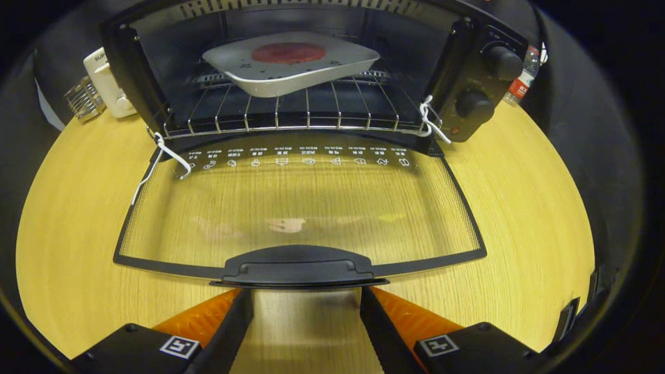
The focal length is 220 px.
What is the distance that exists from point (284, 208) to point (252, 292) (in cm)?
8.1

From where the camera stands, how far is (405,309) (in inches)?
4.00

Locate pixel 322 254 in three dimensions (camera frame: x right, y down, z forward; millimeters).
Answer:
(-5, 41, 116)

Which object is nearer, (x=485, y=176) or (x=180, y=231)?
(x=180, y=231)

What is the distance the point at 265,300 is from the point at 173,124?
20.1cm

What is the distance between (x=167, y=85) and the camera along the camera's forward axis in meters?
0.150

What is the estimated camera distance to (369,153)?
227 millimetres

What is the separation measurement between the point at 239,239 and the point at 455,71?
9.40 inches

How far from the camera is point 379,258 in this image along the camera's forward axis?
0.517 feet

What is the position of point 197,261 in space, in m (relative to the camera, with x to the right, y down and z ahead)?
(-0.104, 0.065, 0.141)

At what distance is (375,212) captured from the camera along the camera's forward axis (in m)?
0.184

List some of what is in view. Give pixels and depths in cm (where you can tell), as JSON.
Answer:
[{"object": "pale wooden table", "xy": [67, 236]}, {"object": "wire rack", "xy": [290, 114]}, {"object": "white plug adapter", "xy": [106, 83]}, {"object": "black toaster oven", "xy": [304, 62]}, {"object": "oven door", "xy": [304, 208], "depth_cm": 18.1}]

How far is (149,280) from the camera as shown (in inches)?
4.91

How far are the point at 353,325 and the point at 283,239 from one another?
9.0 cm

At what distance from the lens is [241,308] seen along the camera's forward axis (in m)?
0.107

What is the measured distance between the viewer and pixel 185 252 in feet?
0.473

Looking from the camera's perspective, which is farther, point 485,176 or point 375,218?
point 485,176

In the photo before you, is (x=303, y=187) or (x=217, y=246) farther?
(x=303, y=187)
